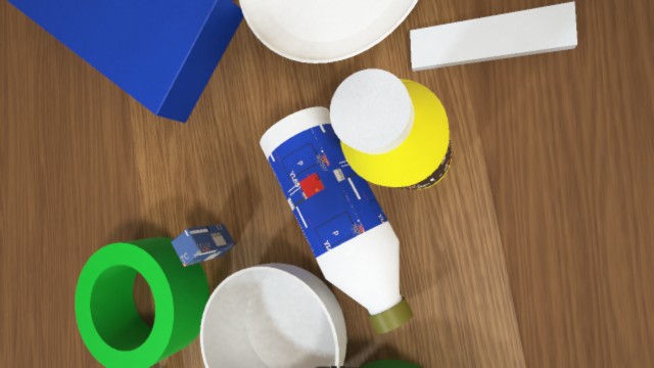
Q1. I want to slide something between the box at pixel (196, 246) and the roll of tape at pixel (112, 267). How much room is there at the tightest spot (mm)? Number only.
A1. 23

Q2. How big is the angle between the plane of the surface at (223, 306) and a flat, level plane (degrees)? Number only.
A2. 82

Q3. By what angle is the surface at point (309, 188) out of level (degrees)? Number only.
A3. 4

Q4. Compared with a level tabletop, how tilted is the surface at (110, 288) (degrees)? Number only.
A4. 90

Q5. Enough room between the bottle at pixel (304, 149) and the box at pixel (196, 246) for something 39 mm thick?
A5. Yes.

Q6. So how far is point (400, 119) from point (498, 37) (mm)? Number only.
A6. 192

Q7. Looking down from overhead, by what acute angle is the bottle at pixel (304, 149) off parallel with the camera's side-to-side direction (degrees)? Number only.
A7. 62

